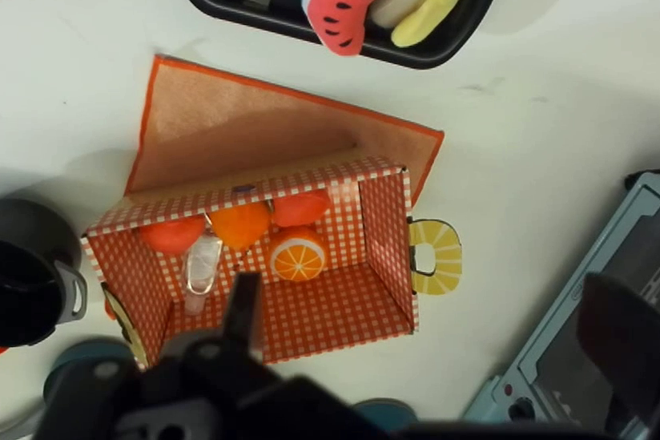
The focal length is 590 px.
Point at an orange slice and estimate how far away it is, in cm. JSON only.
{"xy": [298, 252], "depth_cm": 55.1}
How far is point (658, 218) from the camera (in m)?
0.57
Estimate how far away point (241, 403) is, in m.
0.10
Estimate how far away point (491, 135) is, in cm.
57.2
